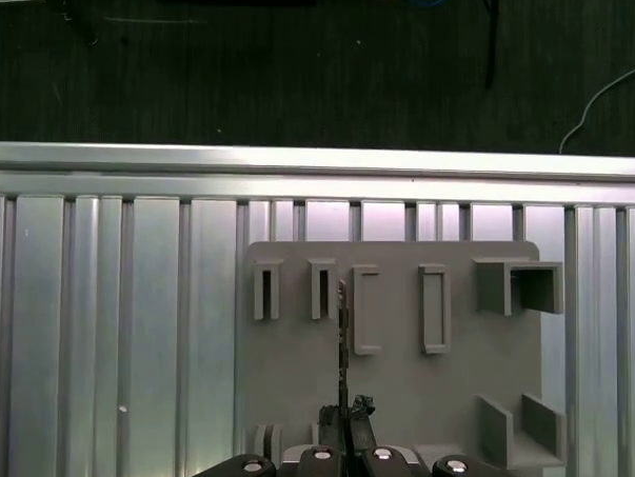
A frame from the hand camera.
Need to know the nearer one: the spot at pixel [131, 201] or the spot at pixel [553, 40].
spot at pixel [131, 201]
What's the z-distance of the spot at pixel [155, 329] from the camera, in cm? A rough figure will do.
28
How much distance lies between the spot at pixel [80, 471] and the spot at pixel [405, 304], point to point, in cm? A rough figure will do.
25
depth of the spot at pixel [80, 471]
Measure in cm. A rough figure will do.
28
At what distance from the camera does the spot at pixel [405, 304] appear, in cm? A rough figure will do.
29
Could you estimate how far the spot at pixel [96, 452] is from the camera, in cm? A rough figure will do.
28
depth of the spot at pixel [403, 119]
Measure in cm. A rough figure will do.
112
